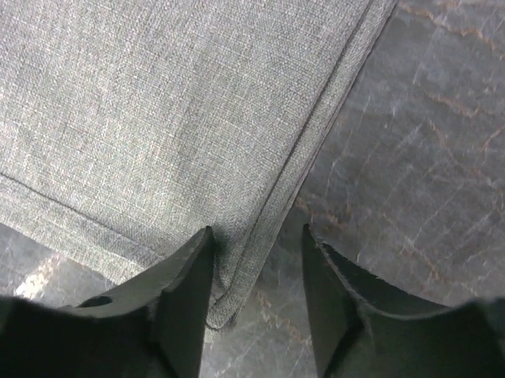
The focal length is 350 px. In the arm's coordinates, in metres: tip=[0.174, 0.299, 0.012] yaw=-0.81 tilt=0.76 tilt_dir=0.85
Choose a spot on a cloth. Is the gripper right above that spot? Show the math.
Cloth: pixel (125, 117)
Where the gripper would land: (258, 232)
Gap right in the image ≈ -0.057 m
Gap up in the image ≈ 0.050 m
Image right, in the arm's axes = (cos(yaw), sin(yaw)) = (cos(-0.81), sin(-0.81)) = (0.689, -0.724)
Image up, in the arm's axes = (-sin(yaw), cos(yaw)) = (0.724, 0.689)
Move = gap right × image right + gap up × image up = -0.057 × (0.689, -0.724) + 0.050 × (0.724, 0.689) = (-0.003, 0.076) m
Target = tip + move = (0.174, 0.299) + (-0.003, 0.076) = (0.171, 0.375) m
Length of the move = √((-0.003)² + 0.076²) = 0.076 m
Lined up (within 0.02 m)? 0.076 ≥ 0.02, so no
